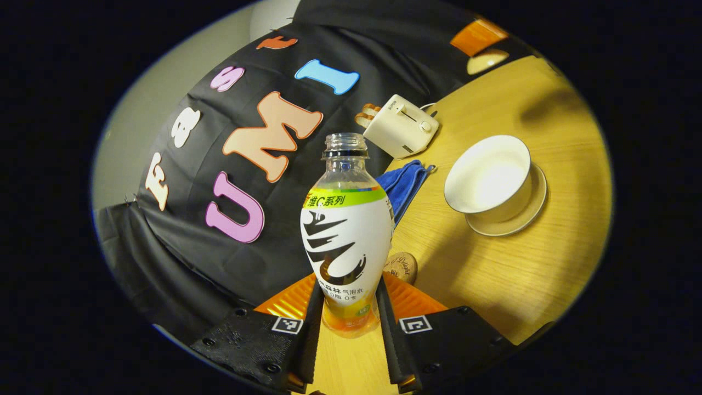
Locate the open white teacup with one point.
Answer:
[488, 178]

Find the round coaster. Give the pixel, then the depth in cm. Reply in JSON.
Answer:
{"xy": [403, 266], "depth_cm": 19.1}

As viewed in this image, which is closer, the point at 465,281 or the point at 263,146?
the point at 465,281

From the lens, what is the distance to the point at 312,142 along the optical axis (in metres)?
0.66

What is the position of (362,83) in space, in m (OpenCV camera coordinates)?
(0.051, -0.558, 0.588)

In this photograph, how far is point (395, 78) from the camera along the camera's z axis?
1.900 ft

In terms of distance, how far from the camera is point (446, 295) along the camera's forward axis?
0.11 meters

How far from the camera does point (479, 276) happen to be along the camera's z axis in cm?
9.6

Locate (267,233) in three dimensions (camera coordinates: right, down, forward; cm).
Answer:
(-35.2, 16.3, 67.3)

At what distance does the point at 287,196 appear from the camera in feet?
2.28

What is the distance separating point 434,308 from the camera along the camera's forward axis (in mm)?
74

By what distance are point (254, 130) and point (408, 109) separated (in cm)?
62.5

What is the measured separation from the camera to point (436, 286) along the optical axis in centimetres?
13.1

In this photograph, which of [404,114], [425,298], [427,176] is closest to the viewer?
[425,298]

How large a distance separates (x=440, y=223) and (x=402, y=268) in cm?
7.7

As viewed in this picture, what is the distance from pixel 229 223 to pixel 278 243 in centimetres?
25.5

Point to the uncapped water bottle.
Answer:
[346,230]

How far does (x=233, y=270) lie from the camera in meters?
0.62

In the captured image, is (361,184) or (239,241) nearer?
(361,184)

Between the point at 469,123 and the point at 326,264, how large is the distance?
16.05 inches
